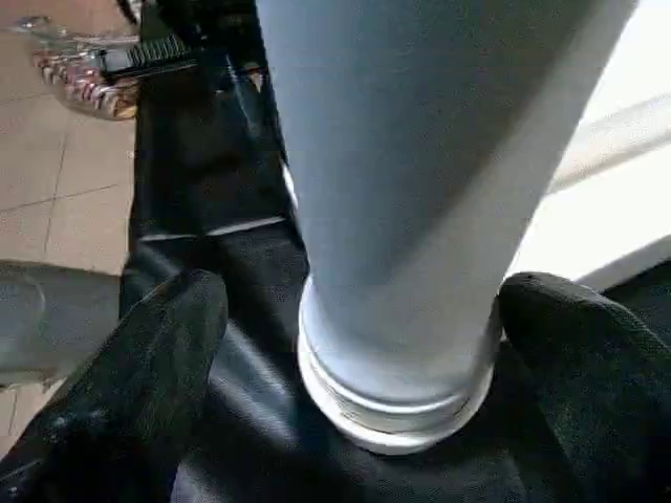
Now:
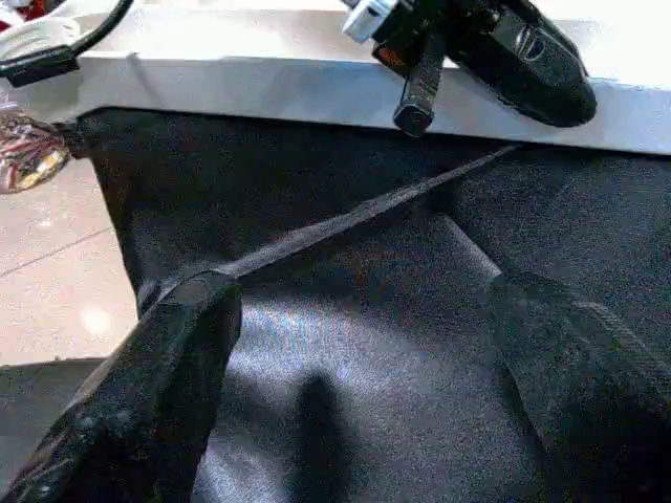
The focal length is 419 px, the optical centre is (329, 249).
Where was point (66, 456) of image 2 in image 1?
on the gripper
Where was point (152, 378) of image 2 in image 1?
on the gripper
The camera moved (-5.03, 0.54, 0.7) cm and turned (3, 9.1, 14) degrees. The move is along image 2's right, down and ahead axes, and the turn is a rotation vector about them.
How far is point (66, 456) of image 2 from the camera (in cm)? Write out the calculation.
In image 1: it moves with the camera, so can't triangulate
Depth ≈ 4.8 cm
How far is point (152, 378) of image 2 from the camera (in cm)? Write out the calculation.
In image 1: it moves with the camera, so can't triangulate
Depth ≈ 6.1 cm
